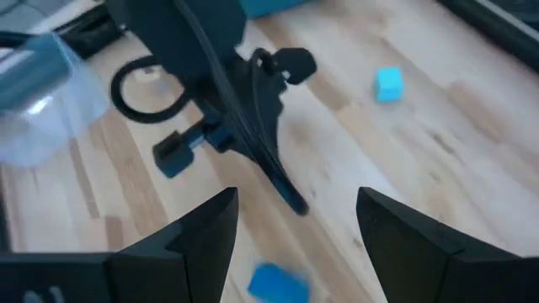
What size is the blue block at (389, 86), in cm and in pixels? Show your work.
Real size ≈ 4.2 cm
Endpoints: (389, 67), (389, 101)
Size in the image = 101 - 67 = 34 px
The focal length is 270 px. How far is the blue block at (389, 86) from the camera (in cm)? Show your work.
Depth = focal length × real size / size in the image = 270 × 4.2 / 34 = 33.4 cm
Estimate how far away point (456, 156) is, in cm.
32.2
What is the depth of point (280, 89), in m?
0.221
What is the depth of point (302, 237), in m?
0.327
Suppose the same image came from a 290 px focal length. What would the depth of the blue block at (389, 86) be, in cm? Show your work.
Depth = focal length × real size / size in the image = 290 × 4.2 / 34 = 35.8 cm
